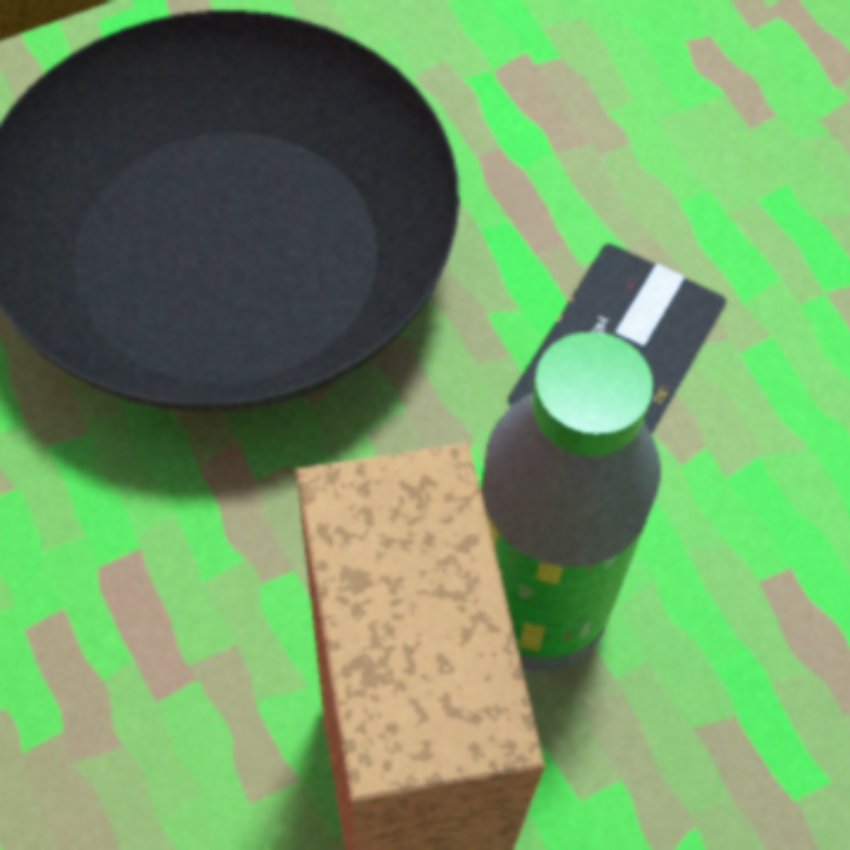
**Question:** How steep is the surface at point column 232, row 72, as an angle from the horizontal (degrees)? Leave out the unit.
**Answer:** 48

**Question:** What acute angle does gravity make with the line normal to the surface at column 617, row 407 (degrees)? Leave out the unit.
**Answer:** 0

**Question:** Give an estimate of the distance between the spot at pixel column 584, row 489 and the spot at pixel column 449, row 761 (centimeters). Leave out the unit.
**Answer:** 11.1

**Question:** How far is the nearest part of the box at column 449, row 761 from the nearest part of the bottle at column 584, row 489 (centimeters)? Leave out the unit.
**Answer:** 2.1

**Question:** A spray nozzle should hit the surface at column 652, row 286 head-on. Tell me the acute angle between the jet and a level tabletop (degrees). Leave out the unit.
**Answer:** 90

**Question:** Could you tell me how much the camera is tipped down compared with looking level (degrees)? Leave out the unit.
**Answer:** 62

